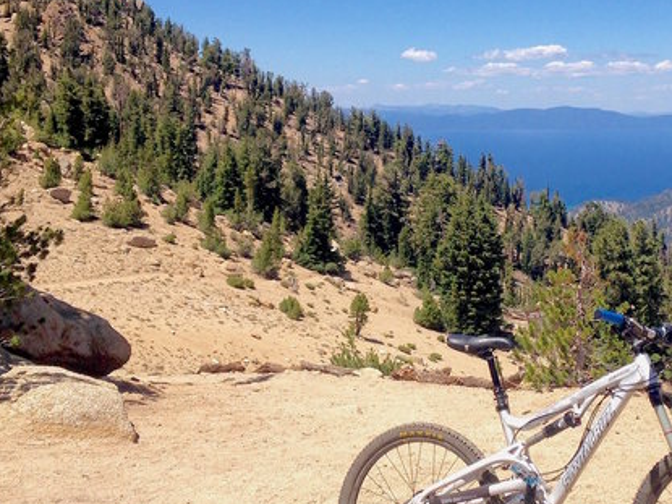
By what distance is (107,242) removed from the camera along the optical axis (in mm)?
39790

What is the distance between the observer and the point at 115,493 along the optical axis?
23.7 feet

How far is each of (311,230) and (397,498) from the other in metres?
57.1

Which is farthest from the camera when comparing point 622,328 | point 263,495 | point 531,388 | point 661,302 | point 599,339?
point 661,302

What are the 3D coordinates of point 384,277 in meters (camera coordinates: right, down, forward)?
(4.62, 2.45, 68.25)

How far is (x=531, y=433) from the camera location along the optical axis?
4.11m

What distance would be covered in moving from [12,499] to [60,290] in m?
26.1

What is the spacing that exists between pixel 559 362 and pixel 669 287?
206 ft

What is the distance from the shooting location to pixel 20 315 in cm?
1582

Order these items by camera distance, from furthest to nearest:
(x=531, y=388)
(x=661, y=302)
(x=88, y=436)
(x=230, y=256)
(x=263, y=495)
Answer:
(x=661, y=302), (x=230, y=256), (x=531, y=388), (x=88, y=436), (x=263, y=495)

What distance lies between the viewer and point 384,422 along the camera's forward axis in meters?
10.1

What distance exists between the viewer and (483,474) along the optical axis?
427cm

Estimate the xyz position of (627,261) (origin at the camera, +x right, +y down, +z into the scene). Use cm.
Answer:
(2513, 81, 6119)

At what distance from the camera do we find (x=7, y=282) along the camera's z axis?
34.7 ft

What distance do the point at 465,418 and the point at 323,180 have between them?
65.0 metres

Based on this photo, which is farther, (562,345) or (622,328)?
(562,345)

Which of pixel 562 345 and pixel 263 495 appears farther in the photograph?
pixel 562 345

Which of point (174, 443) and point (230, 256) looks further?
point (230, 256)

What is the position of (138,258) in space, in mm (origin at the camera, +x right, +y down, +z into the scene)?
(-9981, 399, 38953)

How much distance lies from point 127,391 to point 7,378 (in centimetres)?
218

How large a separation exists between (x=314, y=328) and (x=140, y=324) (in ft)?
38.5

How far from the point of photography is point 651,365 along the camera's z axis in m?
3.83

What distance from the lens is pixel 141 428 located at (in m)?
10.1
